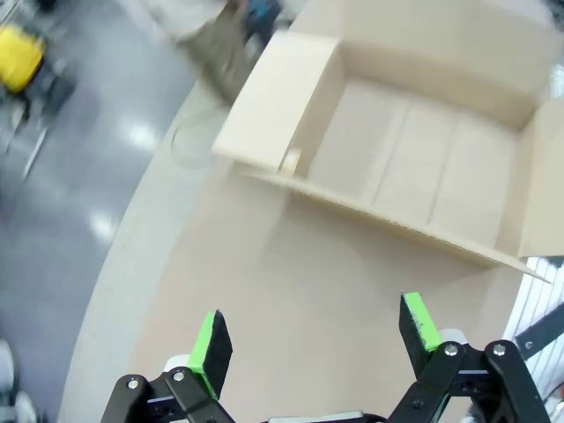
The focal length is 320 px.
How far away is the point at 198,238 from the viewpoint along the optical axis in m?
0.576

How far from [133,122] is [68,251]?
100.7 centimetres

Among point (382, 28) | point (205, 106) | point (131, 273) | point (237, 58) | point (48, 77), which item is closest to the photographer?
point (382, 28)

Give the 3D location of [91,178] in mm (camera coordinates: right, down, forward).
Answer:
(-1334, -258, 1970)

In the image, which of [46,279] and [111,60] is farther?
[111,60]

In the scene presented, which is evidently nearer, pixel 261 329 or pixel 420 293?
pixel 420 293

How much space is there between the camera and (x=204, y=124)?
1.788 metres

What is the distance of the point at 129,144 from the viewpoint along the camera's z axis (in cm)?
192.7

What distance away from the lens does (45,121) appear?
2.404 m

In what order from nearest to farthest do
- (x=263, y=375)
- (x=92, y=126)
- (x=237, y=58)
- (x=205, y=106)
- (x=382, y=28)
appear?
1. (x=382, y=28)
2. (x=263, y=375)
3. (x=237, y=58)
4. (x=205, y=106)
5. (x=92, y=126)

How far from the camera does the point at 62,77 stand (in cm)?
242.6

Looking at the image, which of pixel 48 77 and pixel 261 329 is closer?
pixel 261 329

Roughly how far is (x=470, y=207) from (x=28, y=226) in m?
2.949

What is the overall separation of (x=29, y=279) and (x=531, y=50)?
2971mm

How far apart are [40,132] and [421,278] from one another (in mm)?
3306

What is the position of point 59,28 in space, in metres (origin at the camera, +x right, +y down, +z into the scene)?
(-2.860, -2.412, 2.887)

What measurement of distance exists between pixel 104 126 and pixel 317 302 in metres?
2.242

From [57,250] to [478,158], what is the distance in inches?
96.53

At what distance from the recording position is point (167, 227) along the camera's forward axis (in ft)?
5.482

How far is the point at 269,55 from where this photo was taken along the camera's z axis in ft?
1.638

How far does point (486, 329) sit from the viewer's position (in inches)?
15.83

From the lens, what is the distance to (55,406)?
1584 mm

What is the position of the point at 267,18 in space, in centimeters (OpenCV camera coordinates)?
(-6.4, -97.2, 137.8)
